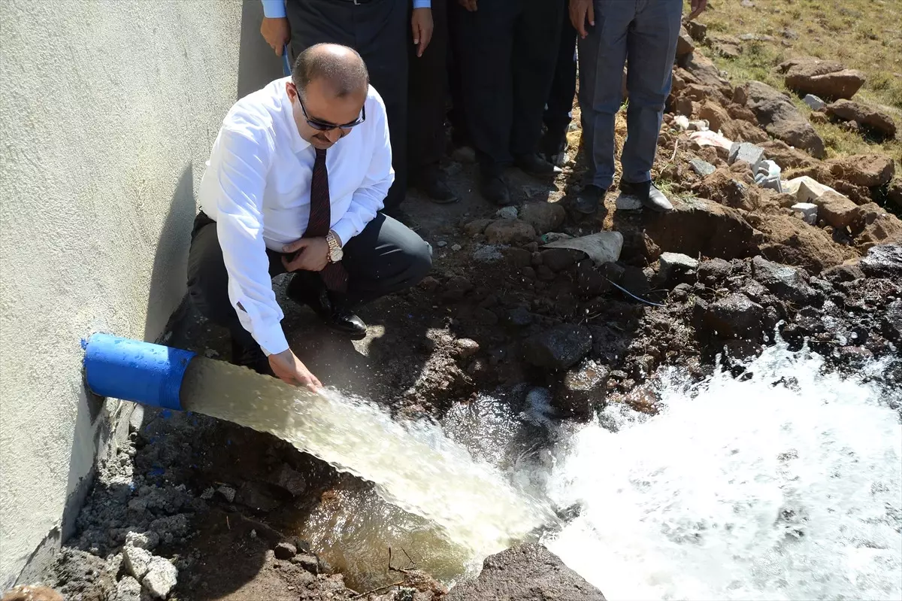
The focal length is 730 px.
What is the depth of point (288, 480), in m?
2.865
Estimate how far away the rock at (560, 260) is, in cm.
394.1
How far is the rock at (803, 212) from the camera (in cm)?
467.6
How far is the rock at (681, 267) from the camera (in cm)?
407.0
